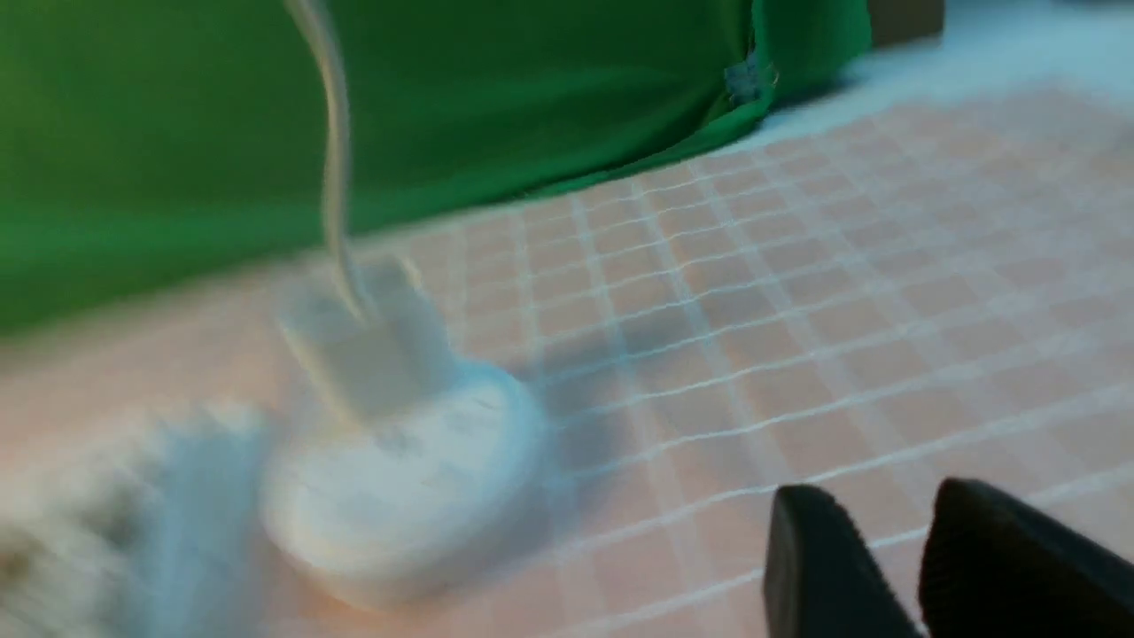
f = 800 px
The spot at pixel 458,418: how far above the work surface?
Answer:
~2.8 centimeters
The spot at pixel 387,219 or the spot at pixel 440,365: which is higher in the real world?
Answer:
the spot at pixel 440,365
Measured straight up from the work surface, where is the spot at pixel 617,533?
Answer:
~0.0 centimeters
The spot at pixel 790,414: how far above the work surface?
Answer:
~0.0 centimeters
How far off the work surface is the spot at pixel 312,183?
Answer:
~6.0 centimeters
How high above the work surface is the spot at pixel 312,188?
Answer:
~5.6 centimeters
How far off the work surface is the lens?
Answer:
~25.1 centimeters
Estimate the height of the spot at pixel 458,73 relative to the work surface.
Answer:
~11.1 centimeters
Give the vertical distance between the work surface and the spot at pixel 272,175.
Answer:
~7.5 centimeters
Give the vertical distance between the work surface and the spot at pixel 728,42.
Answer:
~7.1 centimeters
